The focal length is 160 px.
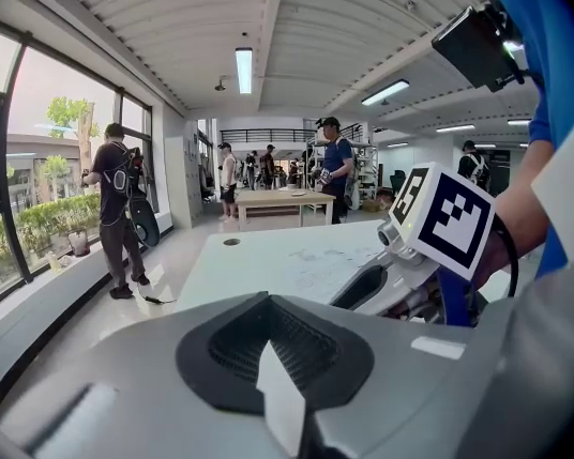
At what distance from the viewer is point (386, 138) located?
4636mm

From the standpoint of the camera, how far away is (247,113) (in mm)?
3453

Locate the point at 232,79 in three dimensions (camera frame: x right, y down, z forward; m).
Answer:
(-0.942, -2.813, 2.200)

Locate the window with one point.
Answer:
[21,212]

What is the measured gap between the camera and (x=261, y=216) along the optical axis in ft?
12.87

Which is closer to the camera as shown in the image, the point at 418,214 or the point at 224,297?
the point at 418,214

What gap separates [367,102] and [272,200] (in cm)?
314.2

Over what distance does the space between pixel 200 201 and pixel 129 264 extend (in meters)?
2.30

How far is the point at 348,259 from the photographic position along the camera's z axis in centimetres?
38.9

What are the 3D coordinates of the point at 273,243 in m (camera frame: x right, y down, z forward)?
(-0.040, 0.043, 0.492)

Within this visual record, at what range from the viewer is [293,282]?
1.033ft

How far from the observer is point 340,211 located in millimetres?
1837

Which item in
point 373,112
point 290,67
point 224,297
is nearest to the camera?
point 224,297

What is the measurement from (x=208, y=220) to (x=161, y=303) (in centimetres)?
248.8

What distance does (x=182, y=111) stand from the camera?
2.84 m

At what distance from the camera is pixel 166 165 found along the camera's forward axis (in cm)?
246.8

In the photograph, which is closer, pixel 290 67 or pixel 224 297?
pixel 224 297

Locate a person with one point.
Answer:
(115,201)

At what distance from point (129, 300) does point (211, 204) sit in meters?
3.27
